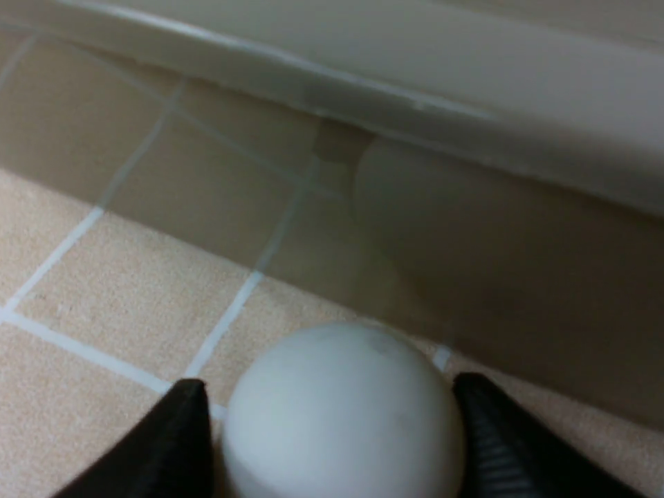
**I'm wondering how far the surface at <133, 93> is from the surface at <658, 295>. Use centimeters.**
7.4

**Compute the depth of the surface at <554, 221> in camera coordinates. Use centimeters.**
7.2

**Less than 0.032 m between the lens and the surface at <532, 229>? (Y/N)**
N

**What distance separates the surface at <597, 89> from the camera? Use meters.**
0.053

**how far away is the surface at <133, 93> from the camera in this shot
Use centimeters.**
8.8

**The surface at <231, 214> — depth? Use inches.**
4.7

